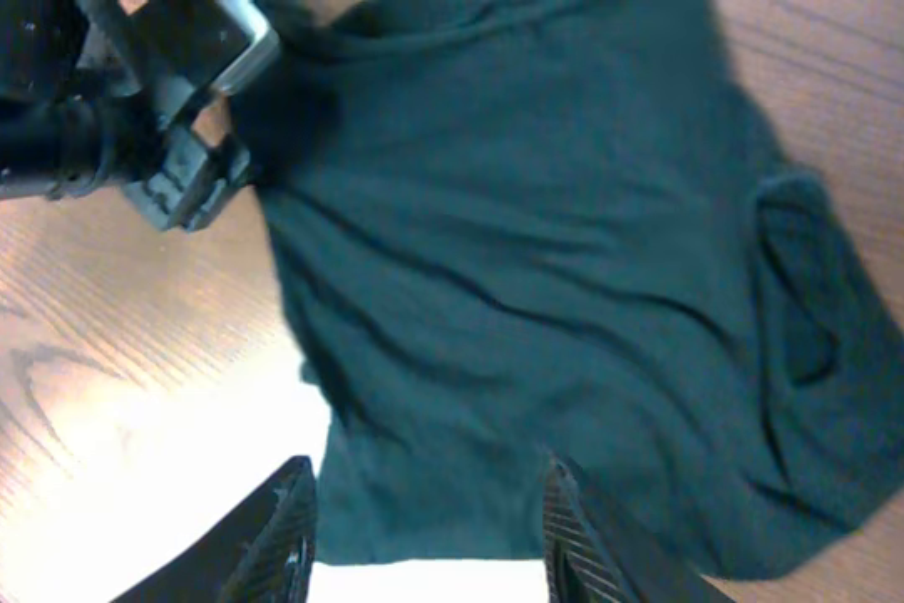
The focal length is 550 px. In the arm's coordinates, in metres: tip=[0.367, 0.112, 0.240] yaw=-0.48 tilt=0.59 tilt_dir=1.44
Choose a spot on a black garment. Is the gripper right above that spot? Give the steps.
Black garment: at (578, 290)
Spot straight below the gripper: (522, 404)
Error right in the picture: about 0.035 m
Error up in the picture: about 0.070 m
Picture right, in the arm's axes = (cos(yaw), sin(yaw)) = (cos(-0.48), sin(-0.48)) = (0.887, -0.462)
Picture up, in the arm's axes = (-sin(yaw), cos(yaw)) = (0.462, 0.887)
Move = error right * picture right + error up * picture up = 0.035 * (0.887, -0.462) + 0.070 * (0.462, 0.887) = (0.063, 0.046) m
Goal = tip + move = (0.367, 0.112) + (0.063, 0.046) = (0.430, 0.158) m
Length of the move = sqrt(0.063^2 + 0.046^2) = 0.078 m
Lined up (within 0.02 m)? 0.078 >= 0.02, so no
